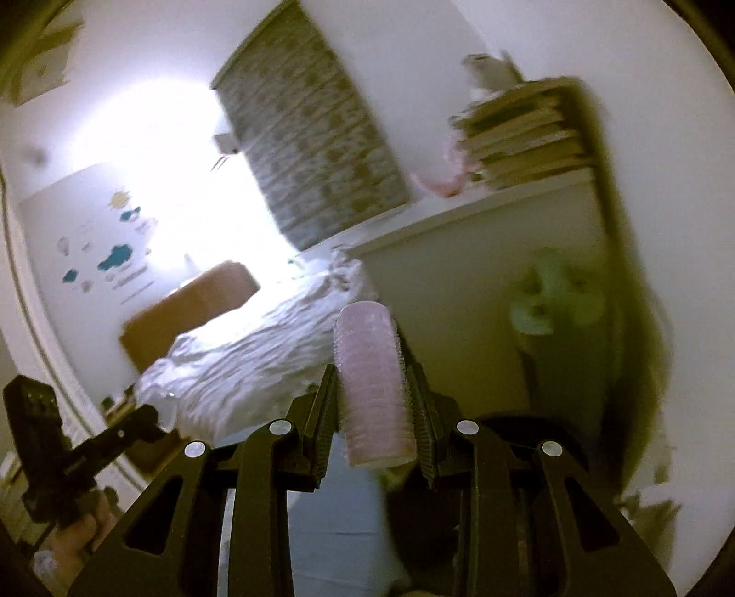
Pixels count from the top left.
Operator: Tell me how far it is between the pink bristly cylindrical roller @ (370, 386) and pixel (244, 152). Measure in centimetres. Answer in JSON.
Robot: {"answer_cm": 277.3}
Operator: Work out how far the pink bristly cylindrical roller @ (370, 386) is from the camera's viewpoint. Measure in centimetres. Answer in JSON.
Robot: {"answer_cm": 11.2}
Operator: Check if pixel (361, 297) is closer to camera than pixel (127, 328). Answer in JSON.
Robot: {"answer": true}
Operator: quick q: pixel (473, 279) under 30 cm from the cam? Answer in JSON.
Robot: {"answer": false}
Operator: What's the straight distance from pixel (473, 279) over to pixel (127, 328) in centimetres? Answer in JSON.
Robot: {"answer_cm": 270.8}
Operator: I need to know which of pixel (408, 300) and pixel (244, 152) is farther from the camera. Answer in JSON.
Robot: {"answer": "pixel (244, 152)"}
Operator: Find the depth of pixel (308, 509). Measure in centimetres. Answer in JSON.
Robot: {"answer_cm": 30.4}
